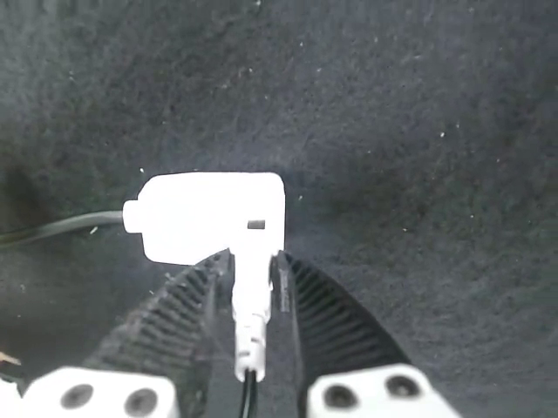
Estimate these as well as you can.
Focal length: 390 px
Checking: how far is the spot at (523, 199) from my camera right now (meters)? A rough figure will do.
0.13 m
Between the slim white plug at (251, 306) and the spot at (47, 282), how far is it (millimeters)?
99 mm
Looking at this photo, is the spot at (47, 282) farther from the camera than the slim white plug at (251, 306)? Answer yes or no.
Yes
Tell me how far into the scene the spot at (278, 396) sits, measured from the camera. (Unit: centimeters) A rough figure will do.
21 cm
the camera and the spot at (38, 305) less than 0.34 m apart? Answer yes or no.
Yes
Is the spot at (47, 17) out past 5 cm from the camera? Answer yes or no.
Yes
